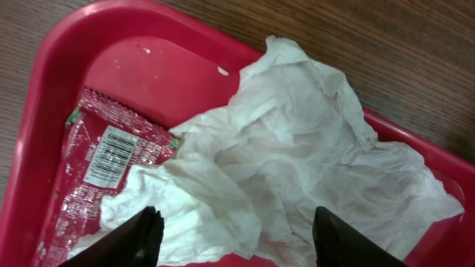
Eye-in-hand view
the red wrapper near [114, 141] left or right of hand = Left
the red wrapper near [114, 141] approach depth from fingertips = 1.7 inches
